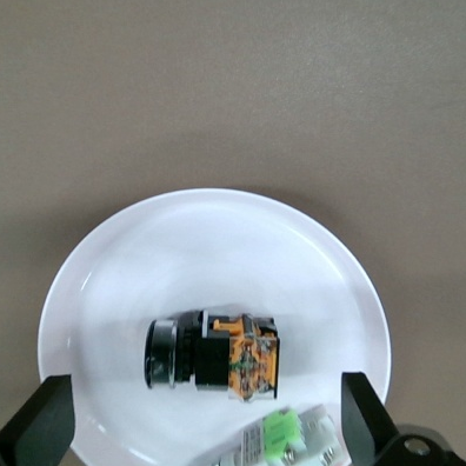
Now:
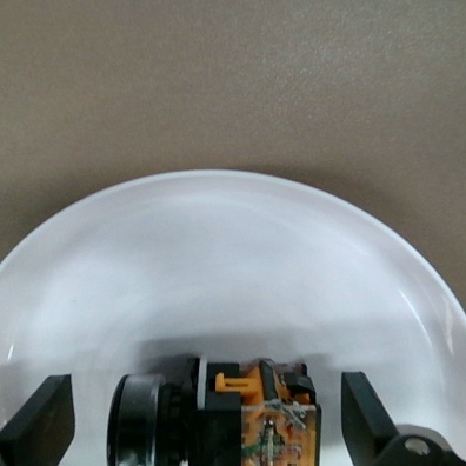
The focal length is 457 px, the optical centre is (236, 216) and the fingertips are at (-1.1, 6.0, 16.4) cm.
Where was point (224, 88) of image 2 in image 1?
[225, 135]
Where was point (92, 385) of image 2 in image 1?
[130, 330]
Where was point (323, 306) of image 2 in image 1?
[285, 280]
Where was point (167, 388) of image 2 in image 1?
[182, 327]
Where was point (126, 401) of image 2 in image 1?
[156, 334]
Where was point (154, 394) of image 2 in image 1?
[174, 332]
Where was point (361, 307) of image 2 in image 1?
[311, 281]
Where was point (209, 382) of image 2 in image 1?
[210, 324]
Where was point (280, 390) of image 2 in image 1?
[255, 330]
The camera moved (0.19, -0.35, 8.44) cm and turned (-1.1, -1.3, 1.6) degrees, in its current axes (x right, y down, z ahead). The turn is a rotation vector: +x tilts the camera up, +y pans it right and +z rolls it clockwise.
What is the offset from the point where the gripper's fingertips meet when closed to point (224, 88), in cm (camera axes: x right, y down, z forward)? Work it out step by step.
Same point in image 1: (225, 135)
Lens distortion: small
Without the rotation = (225, 135) rotated by (1.1, 1.3, -1.6) degrees = (233, 126)
Parallax in y = 126 - 88 = 38 px
Pixels from centre = 126 - 216 = -90 px
Depth = (focal length * move down - pixels from centre * move ahead) / parallax = (457 * (-0.35) - (-90) * 8.44) / 38 = (-159.95 - (-759.6)) / 38 = 599.65 / 38 = 15.8 cm
Right of the camera = (x - centre x) * depth / focal length = (224 - 236) * 15.8 / 457 = -0.4 cm
Down from the camera = (y - centre y) * depth / focal length = (88 - 216) * 15.8 / 457 = -4.4 cm
From the fingertips = (right, down, depth) - fingertips = (-0.4, -4.4, 15.8) - (-1.1, 6.0, 16.4) = (0.7, -10.4, -0.6) cm
Is that point where the fingertips would close? no
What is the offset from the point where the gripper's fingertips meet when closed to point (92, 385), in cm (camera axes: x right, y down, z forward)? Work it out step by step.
Same point in image 1: (130, 330)
Lens distortion: small
Without the rotation = (130, 330) rotated by (1.1, 1.3, -1.6) degrees = (144, 323)
Parallax in y = 323 - 385 = -62 px
Pixels from centre = 323 - 216 = 107 px
Depth = (focal length * move down - pixels from centre * move ahead) / parallax = (457 * (-0.35) - 107 * 8.44) / (-62) = (-159.95 - 903.08) / (-62) = -1063.03 / (-62) = 17.1 cm
Right of the camera = (x - centre x) * depth / focal length = (92 - 236) * 17.1 / 457 = -5.4 cm
Down from the camera = (y - centre y) * depth / focal length = (385 - 216) * 17.1 / 457 = 6.3 cm
From the fingertips = (right, down, depth) - fingertips = (-5.4, 6.3, 17.1) - (-1.1, 6.0, 16.4) = (-4.3, 0.3, 0.7) cm
Is that point where the fingertips would close? maybe
